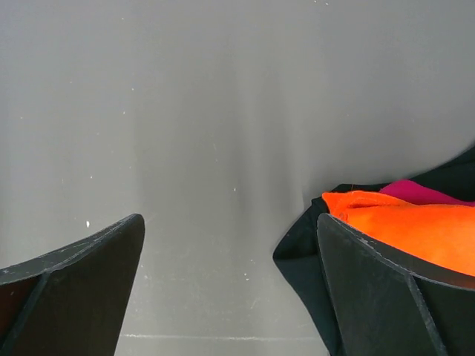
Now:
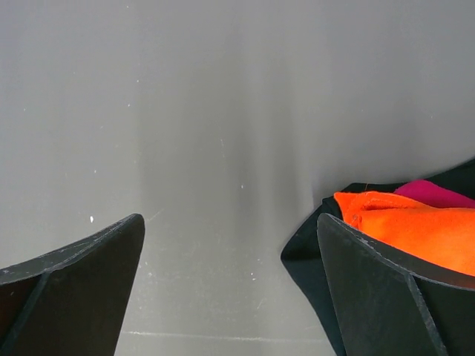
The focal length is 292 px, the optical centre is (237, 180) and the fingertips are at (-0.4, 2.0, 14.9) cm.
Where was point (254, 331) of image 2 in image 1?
[249, 330]
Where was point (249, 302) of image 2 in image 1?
[243, 302]
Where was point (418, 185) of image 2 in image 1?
[401, 185]
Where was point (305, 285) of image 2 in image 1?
[297, 284]
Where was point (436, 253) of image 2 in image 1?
[418, 246]
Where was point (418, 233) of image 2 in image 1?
[401, 229]
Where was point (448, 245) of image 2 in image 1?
[428, 239]
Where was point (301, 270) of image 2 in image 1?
[293, 269]
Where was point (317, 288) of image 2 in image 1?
[308, 286]
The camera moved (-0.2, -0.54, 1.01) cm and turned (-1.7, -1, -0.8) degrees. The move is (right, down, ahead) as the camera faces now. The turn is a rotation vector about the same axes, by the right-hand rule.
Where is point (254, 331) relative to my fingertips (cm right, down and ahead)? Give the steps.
Same point in image 1: (249, 330)
Lens distortion: small
Without the rotation = (249, 330) rotated by (1.7, 1, 0.8) degrees = (252, 320)
Parallax in y = 320 − 331 = -11 px
Pixels from centre = 320 − 180 = 140 px
Depth = (focal length × move down − pixels from centre × move ahead) ÷ parallax = (292 × (-0.54) − 140 × 1.01) ÷ (-11) = (-157.68 − 141.4) ÷ (-11) = -299.08 ÷ (-11) = 27.2 cm
Right of the camera = (x − centre x) × depth ÷ focal length = (254 − 237) × 27.2 ÷ 292 = 1.6 cm
Down from the camera = (y − centre y) × depth ÷ focal length = (331 − 180) × 27.2 ÷ 292 = 14.1 cm
From the fingertips = (right, down, depth) − fingertips = (1.6, 14.1, 27.2) − (-0.4, 2.0, 14.9) = (2.0, 12.1, 12.3) cm
Between the fingers? no
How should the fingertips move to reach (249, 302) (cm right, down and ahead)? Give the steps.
Same point in image 1: (243, 302)
Lens distortion: small
Without the rotation = (243, 302) rotated by (1.7, 1, 0.8) degrees = (246, 292)
Parallax in y = 292 − 302 = -10 px
Pixels from centre = 292 − 180 = 112 px
Depth = (focal length × move down − pixels from centre × move ahead) ÷ parallax = (292 × (-0.54) − 112 × 1.01) ÷ (-10) = (-157.68 − 113.12) ÷ (-10) = -270.8 ÷ (-10) = 27.1 cm
Right of the camera ≈ 1.2 cm
Down from the camera ≈ 11.5 cm
From the fingertips = (right, down, depth) − fingertips = (1.2, 11.5, 27.1) − (-0.4, 2.0, 14.9) = (1.6, 9.5, 12.2) cm
Between the fingers? no
